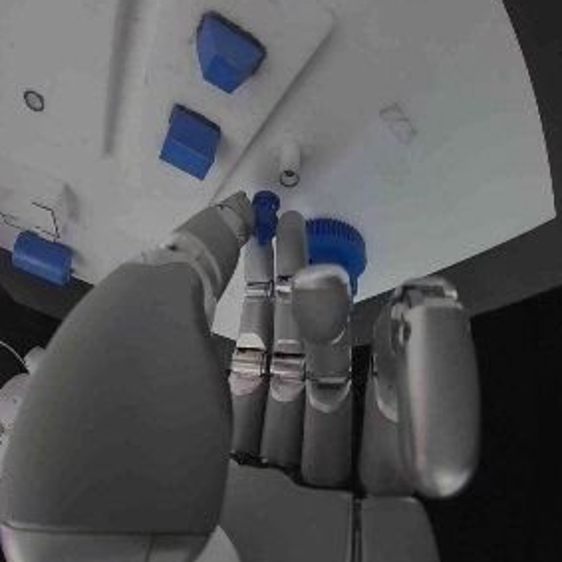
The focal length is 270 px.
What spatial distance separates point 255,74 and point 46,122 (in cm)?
10.9

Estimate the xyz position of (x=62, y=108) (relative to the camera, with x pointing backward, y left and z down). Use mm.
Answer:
(-89, 99, -71)

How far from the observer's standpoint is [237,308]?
29.0cm

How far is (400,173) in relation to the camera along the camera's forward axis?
5.22 inches

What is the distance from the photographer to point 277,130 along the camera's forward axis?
11.9 centimetres

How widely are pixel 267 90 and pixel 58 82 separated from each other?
0.092 m

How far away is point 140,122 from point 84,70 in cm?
3.2

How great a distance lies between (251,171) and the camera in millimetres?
140

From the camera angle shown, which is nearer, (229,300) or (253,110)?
(253,110)

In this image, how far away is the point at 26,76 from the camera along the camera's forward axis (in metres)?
0.071

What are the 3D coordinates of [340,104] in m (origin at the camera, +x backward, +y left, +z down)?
(-0.107, -0.028, -0.059)

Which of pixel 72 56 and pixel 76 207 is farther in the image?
pixel 76 207

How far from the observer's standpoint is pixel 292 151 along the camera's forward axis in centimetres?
12.1

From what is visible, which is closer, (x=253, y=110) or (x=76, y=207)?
(x=253, y=110)

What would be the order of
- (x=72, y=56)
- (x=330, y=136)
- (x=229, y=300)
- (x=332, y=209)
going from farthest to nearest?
(x=229, y=300) > (x=332, y=209) > (x=330, y=136) > (x=72, y=56)

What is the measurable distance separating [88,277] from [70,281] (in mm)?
66

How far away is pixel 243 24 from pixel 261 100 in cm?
2.6

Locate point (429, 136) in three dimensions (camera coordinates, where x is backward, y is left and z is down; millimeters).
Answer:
(-112, -72, -53)

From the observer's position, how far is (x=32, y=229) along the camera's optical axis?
16.9 cm

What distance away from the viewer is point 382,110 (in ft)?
0.349

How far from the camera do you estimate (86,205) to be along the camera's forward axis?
0.159 m

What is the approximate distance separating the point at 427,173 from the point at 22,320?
159.8 cm

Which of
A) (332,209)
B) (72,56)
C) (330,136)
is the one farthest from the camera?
(332,209)
